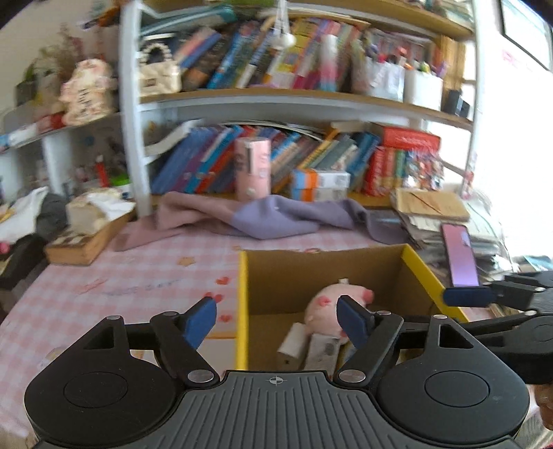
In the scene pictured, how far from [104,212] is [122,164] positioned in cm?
39.8

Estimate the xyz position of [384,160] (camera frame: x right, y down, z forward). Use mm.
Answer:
(321, -237, 712)

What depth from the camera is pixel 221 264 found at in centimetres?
50.1

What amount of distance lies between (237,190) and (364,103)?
0.40 m

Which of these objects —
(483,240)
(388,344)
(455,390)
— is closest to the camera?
(455,390)

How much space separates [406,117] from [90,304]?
3.458 ft

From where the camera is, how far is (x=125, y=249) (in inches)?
20.71

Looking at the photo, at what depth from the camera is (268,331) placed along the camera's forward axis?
14.21 inches

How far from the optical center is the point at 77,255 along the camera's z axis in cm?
45.0

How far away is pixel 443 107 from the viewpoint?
1.825ft

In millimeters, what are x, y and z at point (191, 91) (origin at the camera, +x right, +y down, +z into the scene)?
(-226, -386, 569)

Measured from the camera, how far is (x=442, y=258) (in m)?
0.47

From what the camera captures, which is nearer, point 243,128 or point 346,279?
point 346,279

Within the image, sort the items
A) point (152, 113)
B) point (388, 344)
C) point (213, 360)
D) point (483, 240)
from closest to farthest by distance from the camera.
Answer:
point (388, 344), point (213, 360), point (483, 240), point (152, 113)

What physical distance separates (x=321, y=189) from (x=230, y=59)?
427 millimetres

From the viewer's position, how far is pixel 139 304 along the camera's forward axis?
389 mm

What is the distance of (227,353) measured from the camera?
1.058ft

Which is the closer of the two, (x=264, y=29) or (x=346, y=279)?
(x=346, y=279)

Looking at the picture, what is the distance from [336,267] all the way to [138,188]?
1.810ft

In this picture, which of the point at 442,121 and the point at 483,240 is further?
the point at 442,121

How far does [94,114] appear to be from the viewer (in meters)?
0.50

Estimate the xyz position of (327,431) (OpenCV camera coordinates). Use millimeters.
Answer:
(10, 40, 42)

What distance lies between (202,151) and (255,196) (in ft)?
0.67
